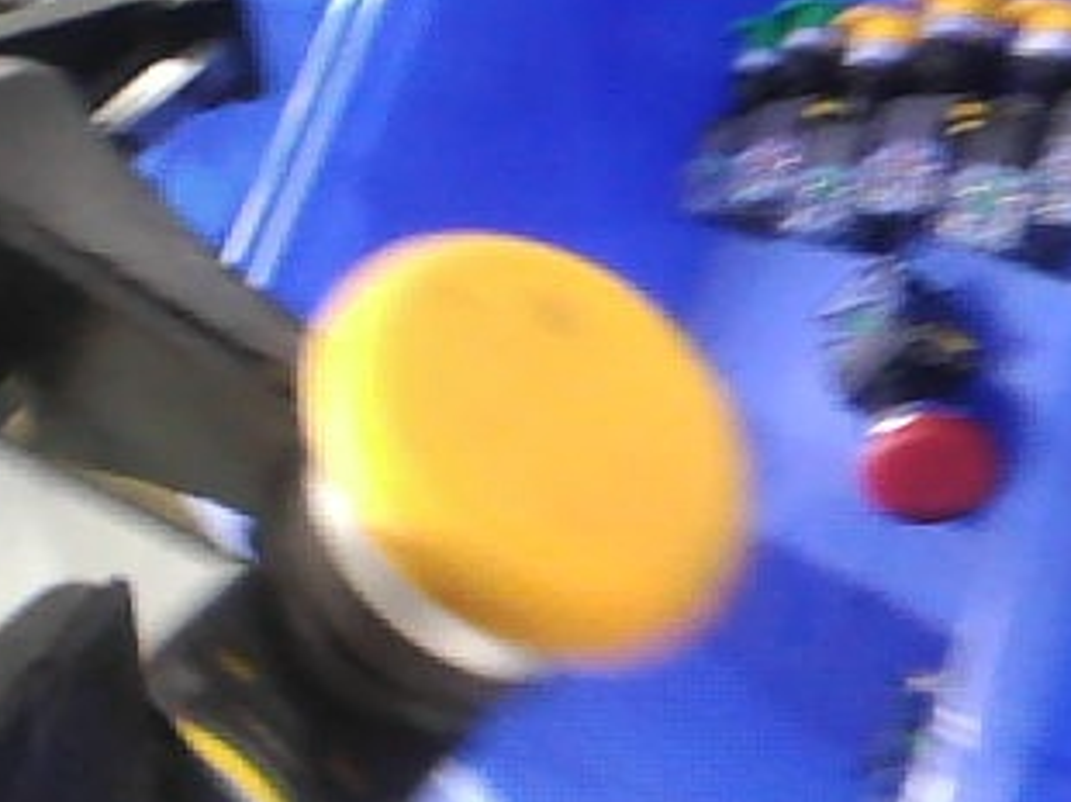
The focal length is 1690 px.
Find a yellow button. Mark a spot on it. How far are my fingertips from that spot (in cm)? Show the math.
Where the fingertips would meet: at (632, 683), depth: about 11.7 cm
Yellow button: at (526, 440), depth: about 13.6 cm
Ahead = object depth - fingertip depth = 13.6 - 11.7 = 1.9 cm
Right of the fingertips: about -0.8 cm
Down from the fingertips: about -1.4 cm
Distance = sqrt(ahead^2 + right^2 + down^2) = sqrt(1.9^2 + (-0.8)^2 + (-1.4)^2) = 2.5 cm
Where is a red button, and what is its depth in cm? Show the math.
Position in the image: (934, 468)
Opposite edges: (861, 464), (1003, 464)
Span in the image = 1003 - 861 = 142 px
Real span: about 3.6 cm
Distance = focal length * real span / span in the image = 1690 * 3.6 / 142 = 42.8 cm
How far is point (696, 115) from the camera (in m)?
0.63
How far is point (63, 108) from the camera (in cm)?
19.0
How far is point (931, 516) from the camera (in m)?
0.44
